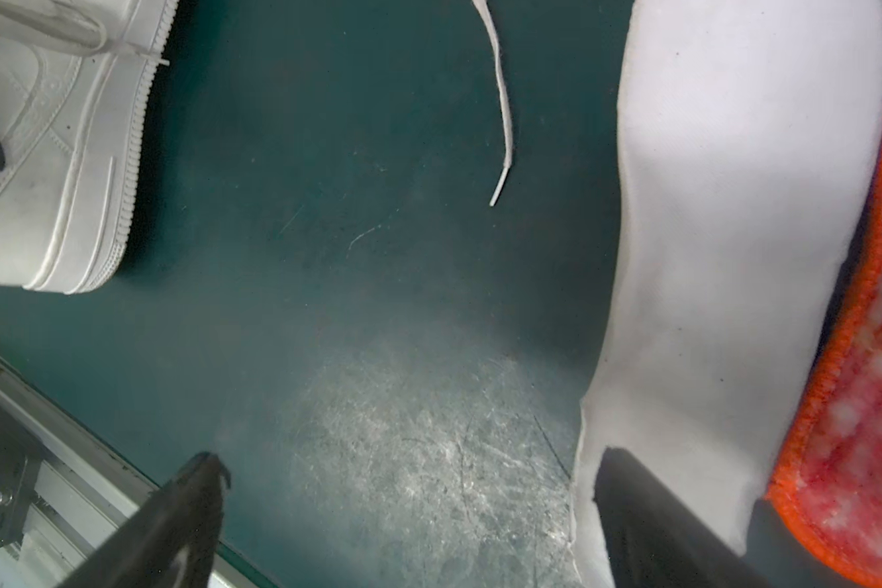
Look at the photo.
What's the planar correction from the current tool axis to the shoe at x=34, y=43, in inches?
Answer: Left by 7.8 in; up by 2.5 in
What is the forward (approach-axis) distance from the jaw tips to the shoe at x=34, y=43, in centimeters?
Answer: 19.4 cm
